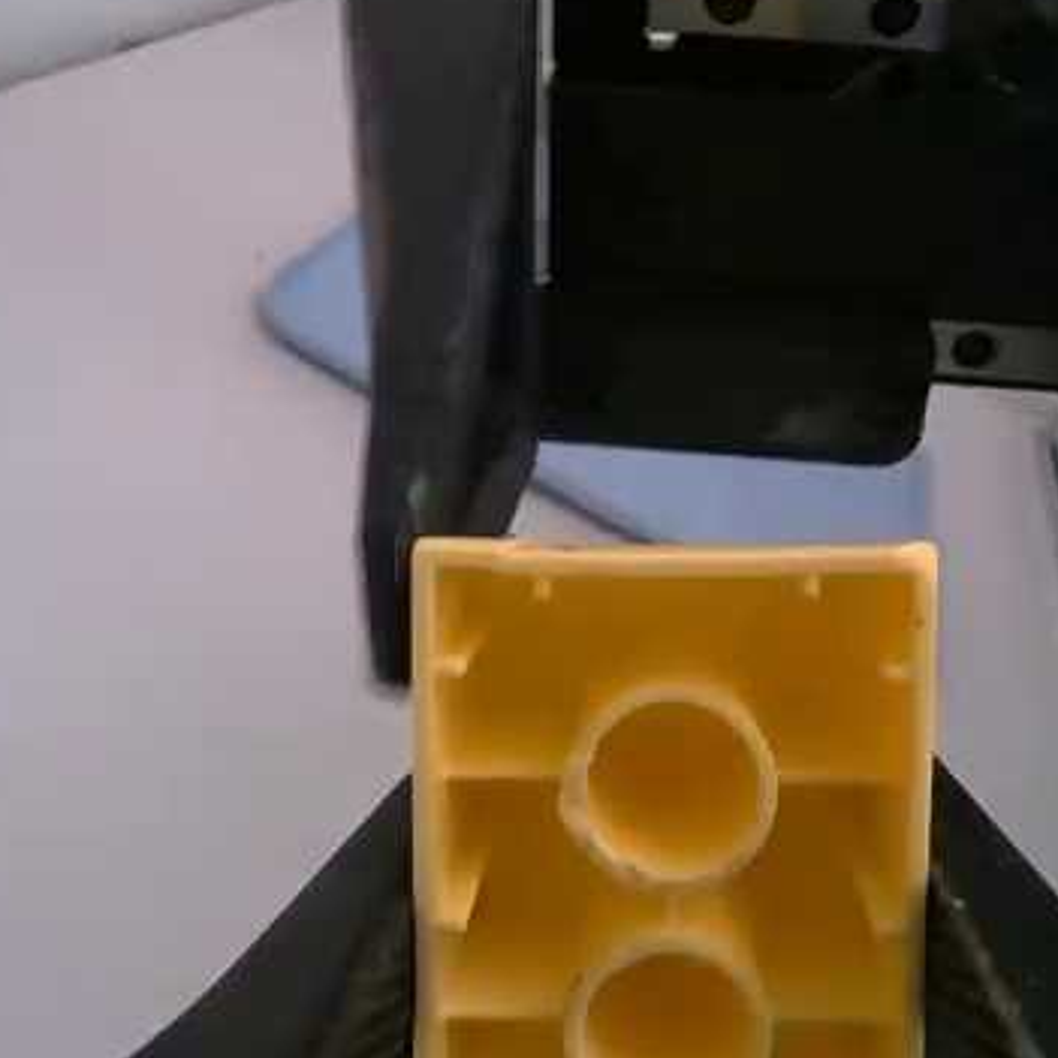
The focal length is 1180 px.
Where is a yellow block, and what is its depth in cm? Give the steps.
Position in the image: (673, 743)
Edges: (417, 825), (926, 825)
Size in the image = 926 - 417 = 509 px
Physical size ≈ 3.2 cm
Depth = focal length × physical size / size in the image = 1180 × 3.2 / 509 = 7.4 cm
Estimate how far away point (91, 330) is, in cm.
49.7
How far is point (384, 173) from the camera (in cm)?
9.7
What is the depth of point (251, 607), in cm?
42.4
